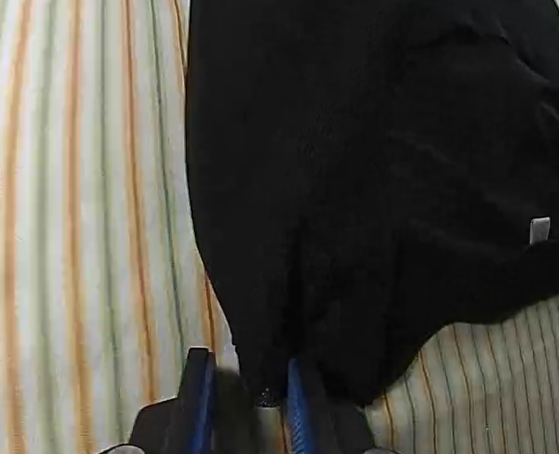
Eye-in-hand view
Between the spot at pixel x=508, y=374 and the spot at pixel x=331, y=295, which is at greater depth?
I'd go with the spot at pixel x=508, y=374.

Between the spot at pixel x=517, y=398 and the spot at pixel x=411, y=255, which is at greater depth?
I'd go with the spot at pixel x=517, y=398.

Between the spot at pixel x=189, y=420 and the spot at pixel x=20, y=335, which is at greater depth?
I'd go with the spot at pixel x=20, y=335.

Say the depth of the spot at pixel x=343, y=112. In inches, please.
6.5 in.

Taking depth into account, what's the distance between the spot at pixel x=189, y=420 and the spot at pixel x=517, y=398? In inches, please.
Somewhere around 6.2 in.

